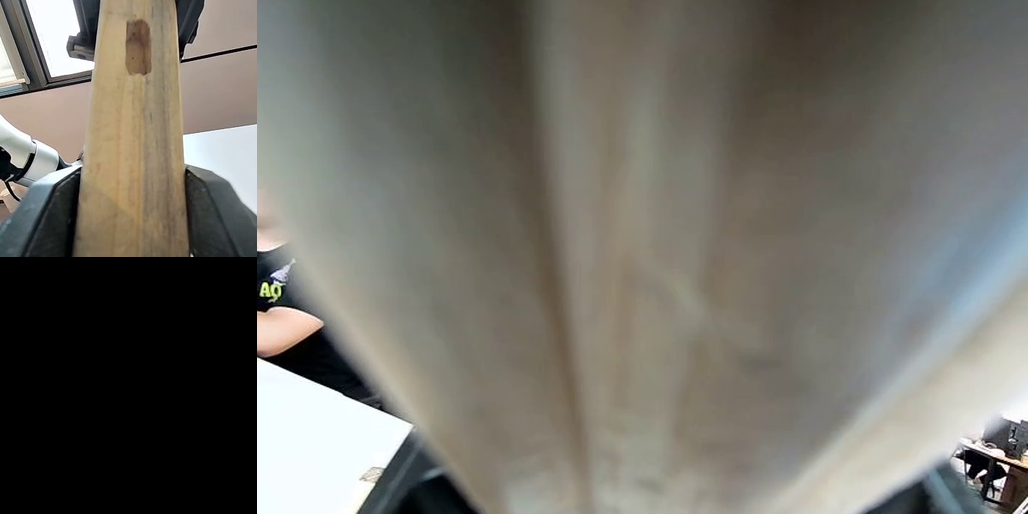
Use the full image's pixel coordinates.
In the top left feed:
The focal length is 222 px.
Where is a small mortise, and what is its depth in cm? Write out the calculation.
Location: (138, 45)
Edge pixels: (125, 47), (150, 47)
Apparent size = 150 - 125 = 25 px
True size ≈ 1.2 cm
Depth = focal length * true size / apparent size = 222 * 1.2 / 25 = 10.7 cm
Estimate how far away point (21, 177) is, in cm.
34.1
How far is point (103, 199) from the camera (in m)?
0.083
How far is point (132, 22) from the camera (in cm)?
11.5
